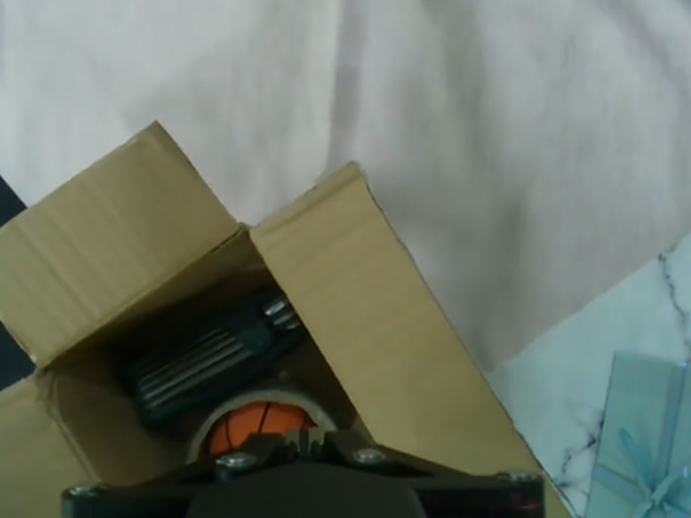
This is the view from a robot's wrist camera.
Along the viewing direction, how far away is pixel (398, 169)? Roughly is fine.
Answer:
Its depth is about 44 centimeters.
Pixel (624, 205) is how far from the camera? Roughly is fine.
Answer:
That's 45 centimeters.
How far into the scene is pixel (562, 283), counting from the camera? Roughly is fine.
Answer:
44 centimeters.
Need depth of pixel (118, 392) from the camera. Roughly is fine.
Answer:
About 36 centimeters from the camera.
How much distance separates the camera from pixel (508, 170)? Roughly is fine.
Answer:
The camera is 45 centimeters from pixel (508, 170).
